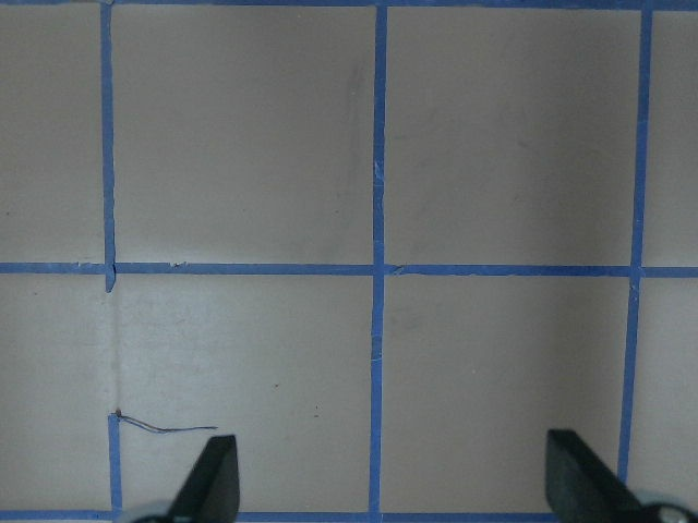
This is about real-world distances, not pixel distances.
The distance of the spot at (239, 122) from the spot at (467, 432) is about 0.360 metres.
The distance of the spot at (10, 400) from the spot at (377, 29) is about 0.484 metres.
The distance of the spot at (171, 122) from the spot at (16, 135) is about 0.140 metres.
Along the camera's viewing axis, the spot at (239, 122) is 0.454 metres out.
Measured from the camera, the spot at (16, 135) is 0.453 metres away.
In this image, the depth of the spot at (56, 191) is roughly 0.459 metres.
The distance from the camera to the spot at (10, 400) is 0.478 metres.
